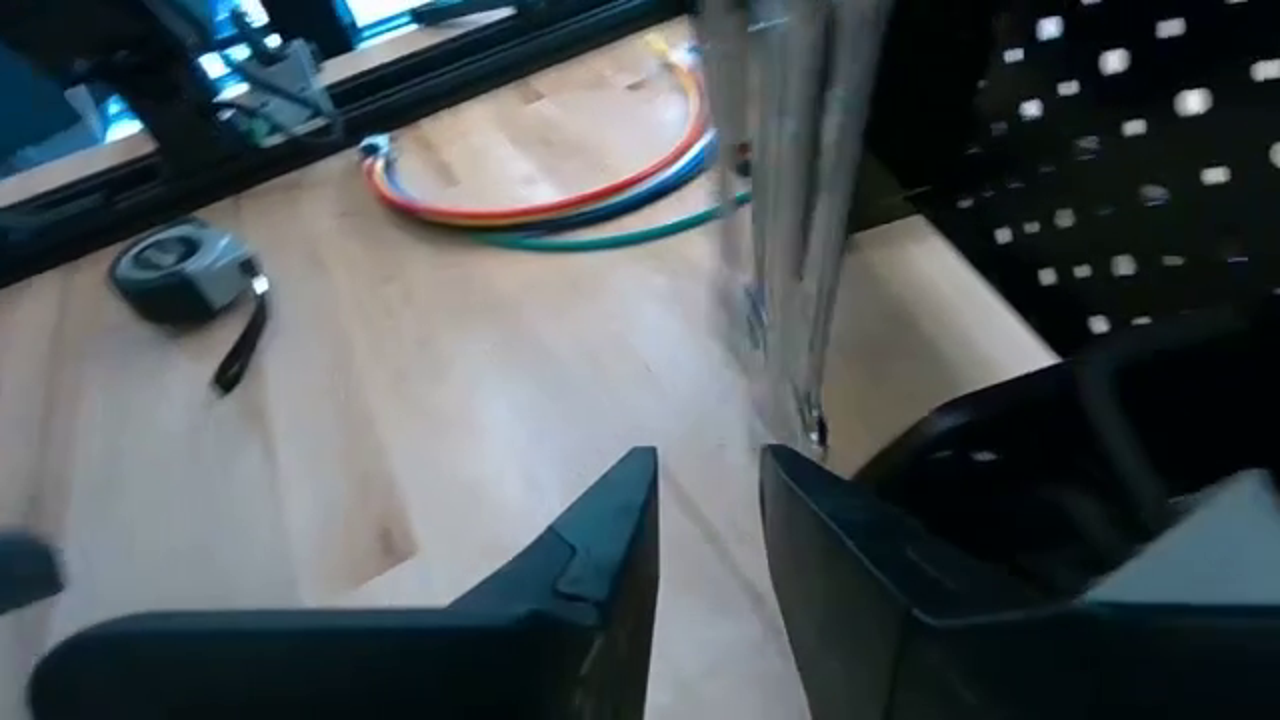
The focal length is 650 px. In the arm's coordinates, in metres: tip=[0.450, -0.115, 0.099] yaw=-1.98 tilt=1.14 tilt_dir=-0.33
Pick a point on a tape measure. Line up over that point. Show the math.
Tape measure: pixel (189, 269)
Spot straight below the gripper: (752, 683)
Offset right in the image ~ -0.262 m
Offset up in the image ~ 0.197 m
Image right, in the arm's axes = (cos(yaw), sin(yaw)) = (cos(-1.98), sin(-1.98)) = (-0.398, -0.917)
Image up, in the arm's axes = (-sin(yaw), cos(yaw)) = (0.917, -0.398)
Move = offset right * image right + offset up * image up = -0.262 * (-0.398, -0.917) + 0.197 * (0.917, -0.398) = (0.285, 0.162) m
New position = tip + move = (0.450, -0.115) + (0.285, 0.162) = (0.735, 0.047) m
Length of the move = sqrt(0.285**2 + 0.162**2) = 0.328 m
Lined up already (within 0.02 m)? 0.328 >= 0.02, so no
